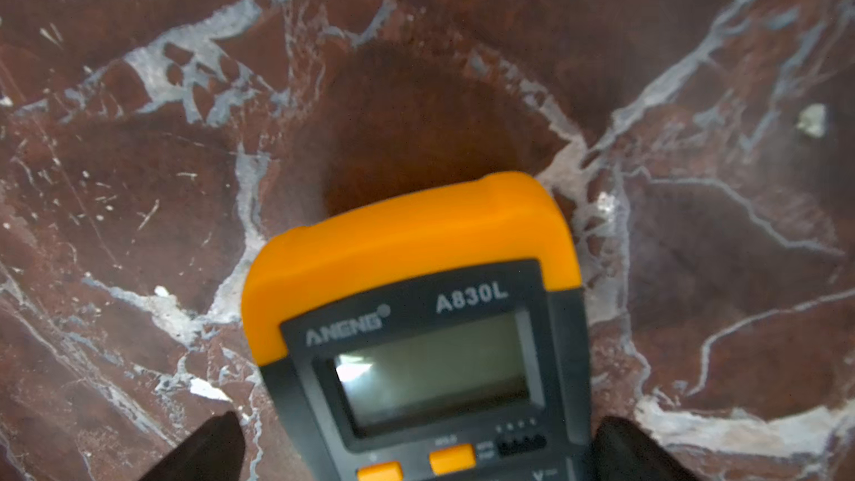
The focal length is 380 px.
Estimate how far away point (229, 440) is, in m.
0.089
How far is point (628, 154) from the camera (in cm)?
9.2
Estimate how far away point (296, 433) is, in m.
0.084
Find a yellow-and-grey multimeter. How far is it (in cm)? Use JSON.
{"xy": [413, 306], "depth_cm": 7.5}
